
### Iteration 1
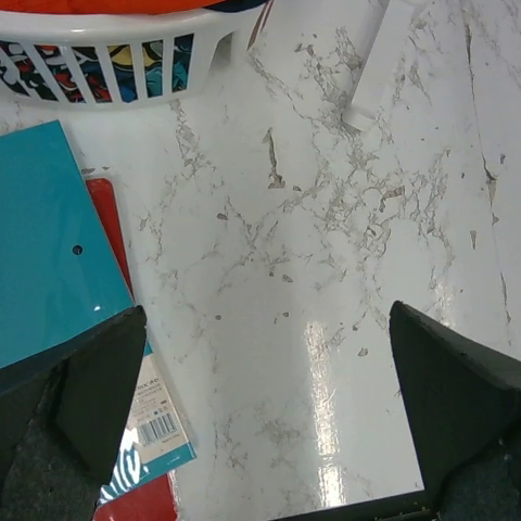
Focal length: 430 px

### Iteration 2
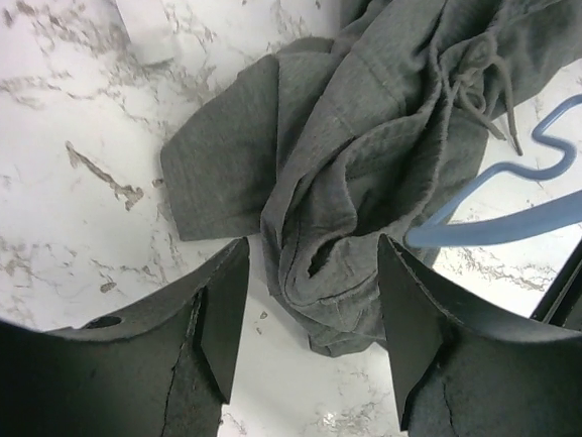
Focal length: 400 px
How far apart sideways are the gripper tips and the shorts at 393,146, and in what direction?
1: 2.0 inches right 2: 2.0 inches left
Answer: 1: 2.0 inches right
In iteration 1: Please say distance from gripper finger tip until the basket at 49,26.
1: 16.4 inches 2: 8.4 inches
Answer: 2: 8.4 inches
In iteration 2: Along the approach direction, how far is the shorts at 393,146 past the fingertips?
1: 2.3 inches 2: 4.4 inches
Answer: 2: 4.4 inches
